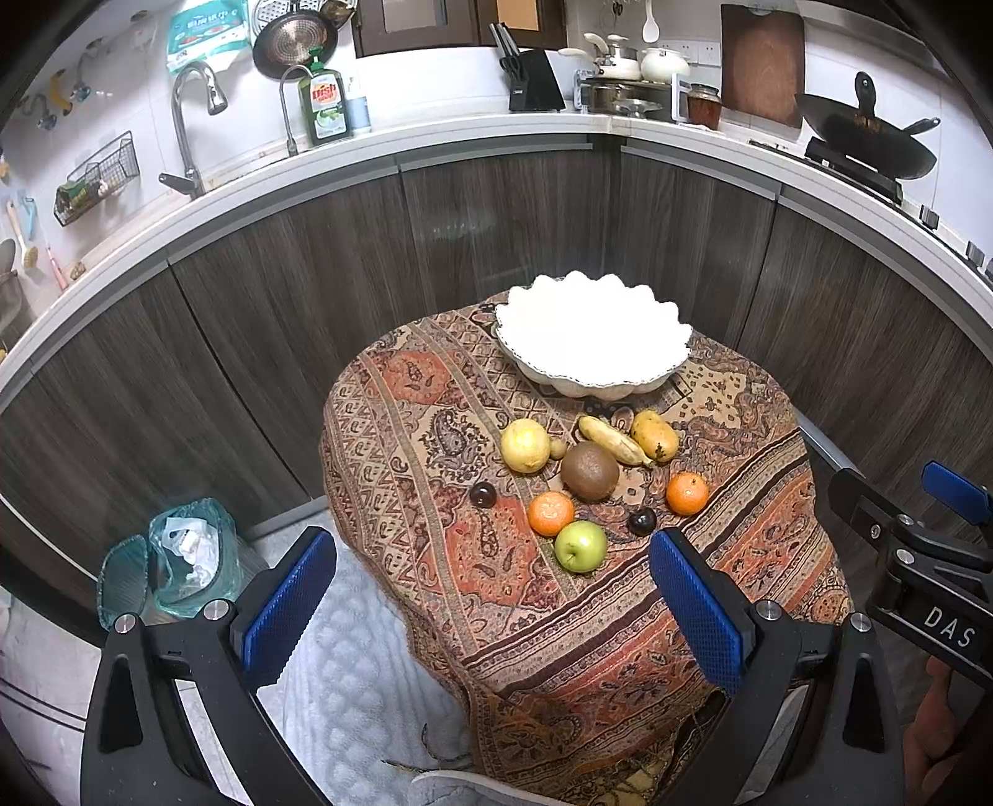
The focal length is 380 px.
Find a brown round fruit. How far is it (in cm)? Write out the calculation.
Location: (588, 469)
Endpoints: (568, 449), (610, 492)
Size in the image = sqrt((610 - 568)^2 + (492 - 449)^2) = 60 px
Physical size: about 6.2 cm
Distance = focal length * physical size / size in the image = 380 * 6.2 / 60 = 39.3 cm
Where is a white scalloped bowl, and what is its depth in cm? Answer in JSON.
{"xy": [584, 336], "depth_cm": 58.2}
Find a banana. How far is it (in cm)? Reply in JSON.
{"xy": [594, 429], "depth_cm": 43.7}
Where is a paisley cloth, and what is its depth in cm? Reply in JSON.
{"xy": [577, 681], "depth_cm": 26.9}
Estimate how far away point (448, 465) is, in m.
0.437
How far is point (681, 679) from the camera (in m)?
0.269
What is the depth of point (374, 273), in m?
0.604
